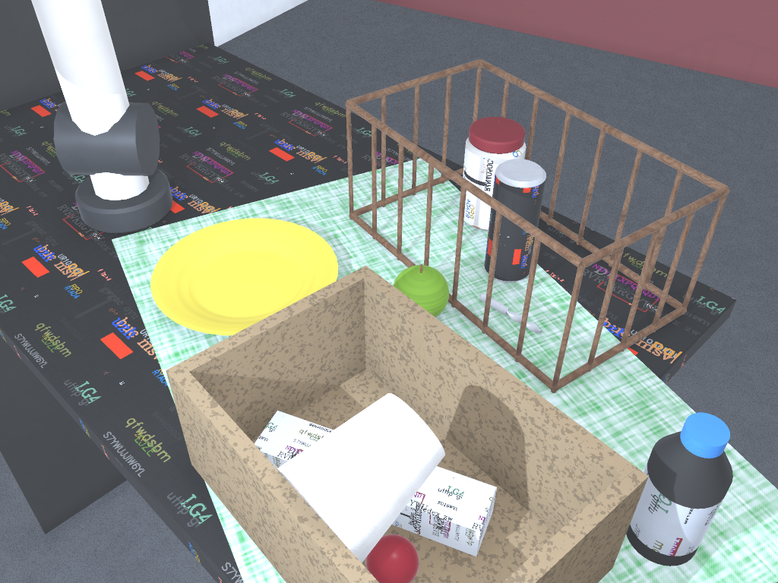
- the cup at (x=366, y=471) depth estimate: 46.9 cm
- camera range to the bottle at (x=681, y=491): 52.4 cm
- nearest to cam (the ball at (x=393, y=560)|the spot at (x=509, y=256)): The ball at (x=393, y=560)
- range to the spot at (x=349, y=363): 71.1 cm
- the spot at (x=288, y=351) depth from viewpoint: 64.0 cm
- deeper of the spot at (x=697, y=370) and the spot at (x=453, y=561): The spot at (x=697, y=370)
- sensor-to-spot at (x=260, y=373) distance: 63.0 cm
